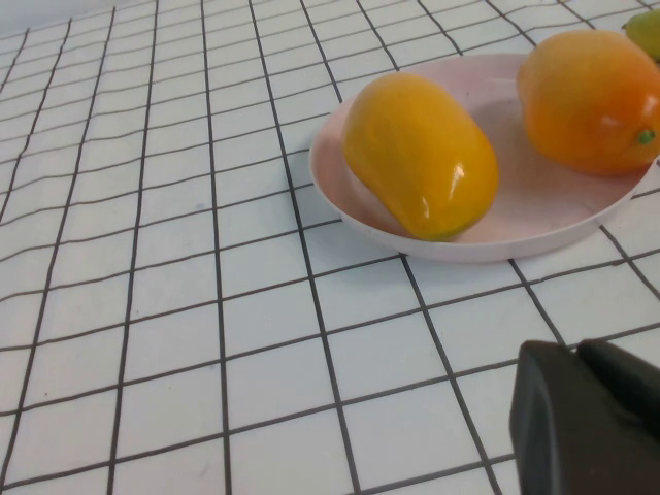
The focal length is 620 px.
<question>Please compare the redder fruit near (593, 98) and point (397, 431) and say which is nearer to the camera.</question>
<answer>point (397, 431)</answer>
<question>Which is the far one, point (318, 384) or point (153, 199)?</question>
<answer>point (153, 199)</answer>
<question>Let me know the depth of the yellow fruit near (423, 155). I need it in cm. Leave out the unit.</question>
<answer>28.5</answer>
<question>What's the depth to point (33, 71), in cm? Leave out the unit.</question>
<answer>58.8</answer>
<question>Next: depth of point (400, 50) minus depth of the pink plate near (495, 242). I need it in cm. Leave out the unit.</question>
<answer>19.8</answer>
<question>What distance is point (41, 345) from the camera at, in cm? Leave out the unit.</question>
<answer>31.5</answer>
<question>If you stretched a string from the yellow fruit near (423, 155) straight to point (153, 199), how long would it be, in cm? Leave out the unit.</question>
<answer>18.7</answer>
